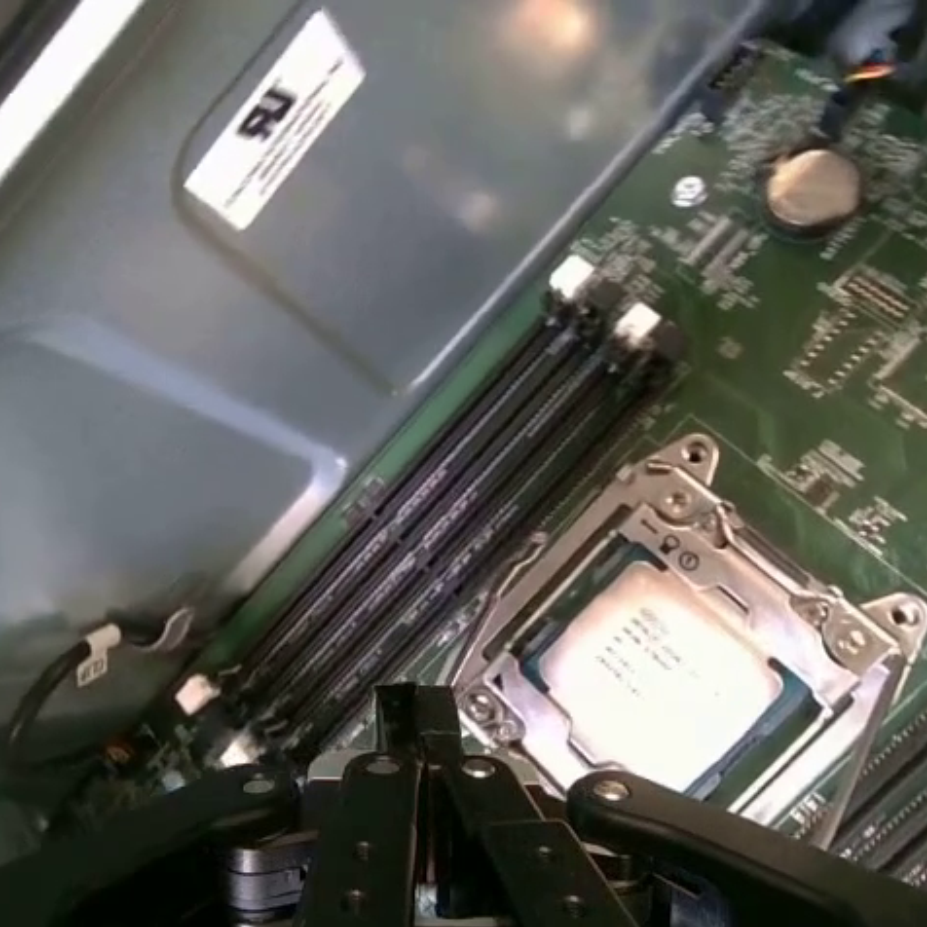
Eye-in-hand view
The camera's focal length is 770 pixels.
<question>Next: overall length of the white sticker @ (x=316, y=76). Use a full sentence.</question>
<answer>The maximum extent of the white sticker @ (x=316, y=76) is roughly 30 mm.</answer>
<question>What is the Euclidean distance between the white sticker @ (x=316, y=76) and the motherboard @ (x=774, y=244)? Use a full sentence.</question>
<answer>The 3D distance between the white sticker @ (x=316, y=76) and the motherboard @ (x=774, y=244) comes to 135 mm.</answer>
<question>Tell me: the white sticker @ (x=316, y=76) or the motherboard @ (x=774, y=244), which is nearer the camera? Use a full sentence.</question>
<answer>Looking at the white sticker @ (x=316, y=76) and the motherboard @ (x=774, y=244), what sits nearer the lens is the white sticker.</answer>
